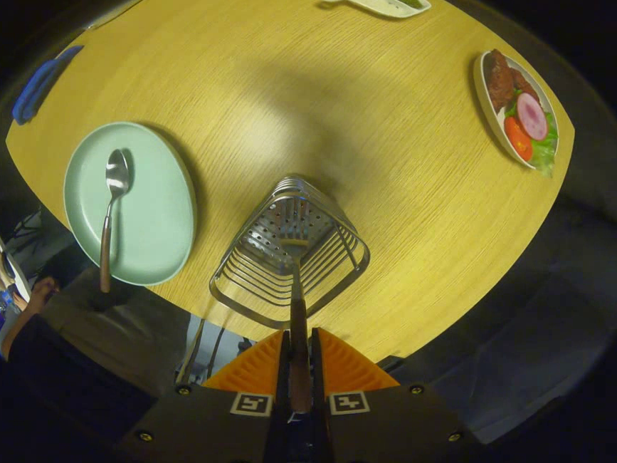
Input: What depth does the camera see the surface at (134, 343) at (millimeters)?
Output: 311
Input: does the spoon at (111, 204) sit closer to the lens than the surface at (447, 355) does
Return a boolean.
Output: True
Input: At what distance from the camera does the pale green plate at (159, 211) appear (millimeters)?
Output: 222
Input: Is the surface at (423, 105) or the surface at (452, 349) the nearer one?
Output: surface at (423, 105)
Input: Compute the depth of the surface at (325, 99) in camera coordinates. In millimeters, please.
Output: 187
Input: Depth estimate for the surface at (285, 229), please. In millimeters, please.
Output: 234
